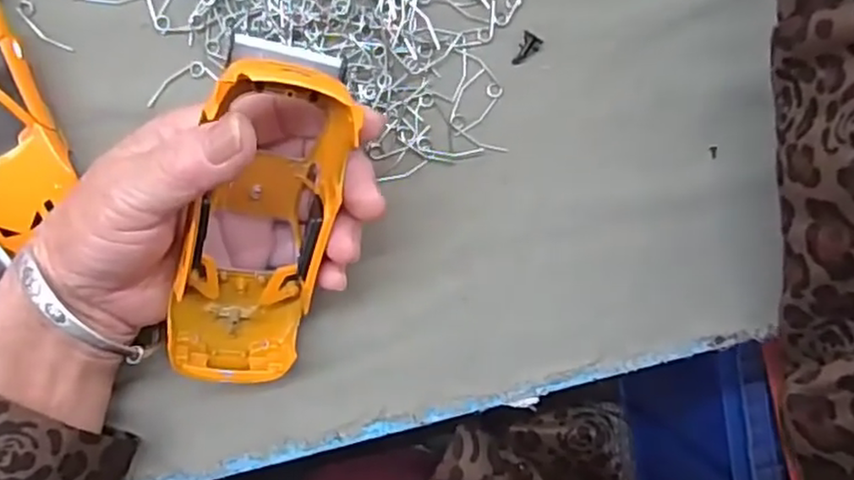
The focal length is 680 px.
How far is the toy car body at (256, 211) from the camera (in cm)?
26.2
